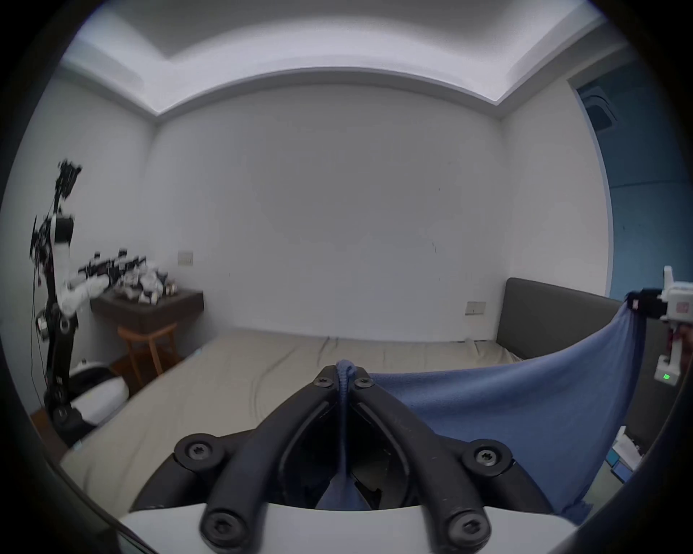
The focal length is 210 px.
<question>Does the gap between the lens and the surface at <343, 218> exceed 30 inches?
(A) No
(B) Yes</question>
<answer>B</answer>
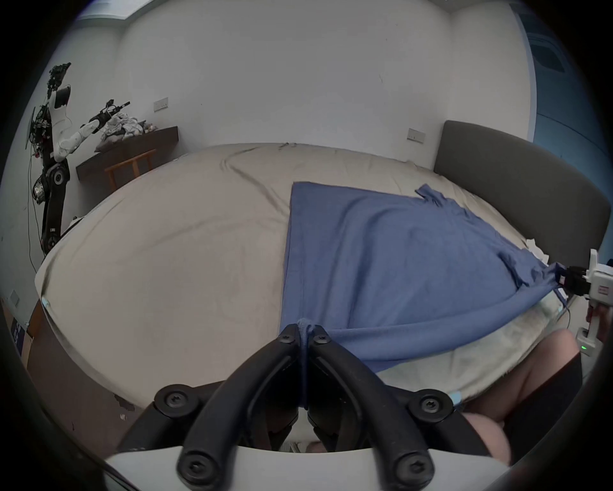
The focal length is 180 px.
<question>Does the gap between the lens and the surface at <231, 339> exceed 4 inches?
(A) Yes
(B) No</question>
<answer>A</answer>
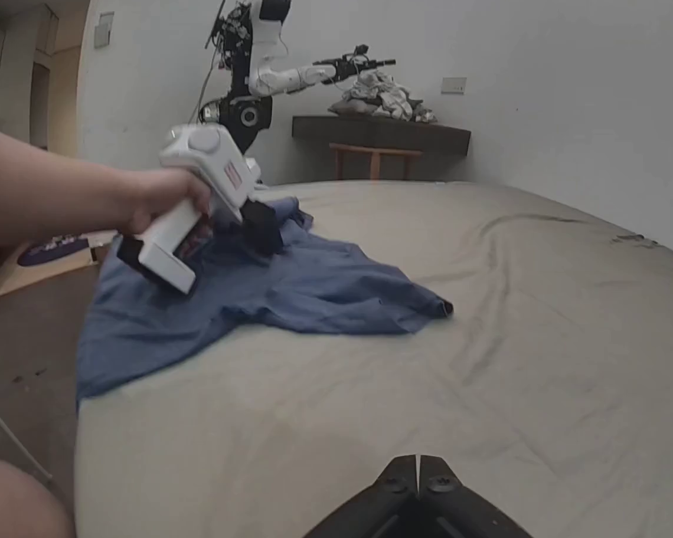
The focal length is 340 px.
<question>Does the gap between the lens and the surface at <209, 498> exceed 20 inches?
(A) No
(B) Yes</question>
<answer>A</answer>
